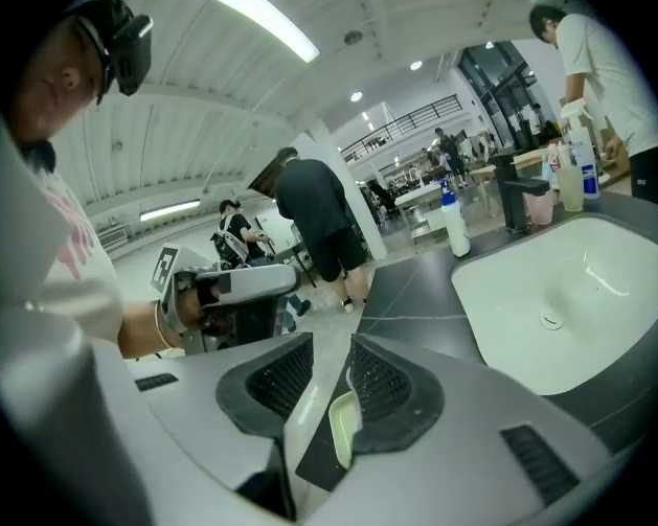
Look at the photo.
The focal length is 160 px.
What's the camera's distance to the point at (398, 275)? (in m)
0.38 m.

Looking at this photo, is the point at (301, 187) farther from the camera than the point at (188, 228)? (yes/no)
No.

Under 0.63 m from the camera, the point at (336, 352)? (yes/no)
No.

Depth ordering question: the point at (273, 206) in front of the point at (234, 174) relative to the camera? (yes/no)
No.

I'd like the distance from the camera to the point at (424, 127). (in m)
4.37 m.

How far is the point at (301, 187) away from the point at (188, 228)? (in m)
3.86 m.

